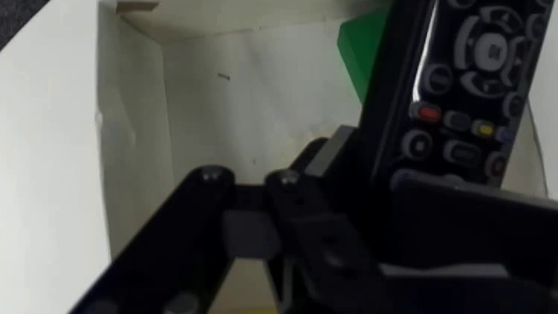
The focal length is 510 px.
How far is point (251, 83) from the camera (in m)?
0.322
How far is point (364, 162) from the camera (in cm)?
15.5
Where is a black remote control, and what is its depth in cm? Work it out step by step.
Position in the image: (468, 15)
Edges: (385, 30), (532, 72)
Size in the image = √((532 - 385)² + (72 - 30)²) = 153 px
Physical size ≈ 4.6 cm
Distance = focal length · physical size / size in the image = 510 · 4.6 / 153 = 15.3 cm
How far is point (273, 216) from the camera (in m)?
0.113
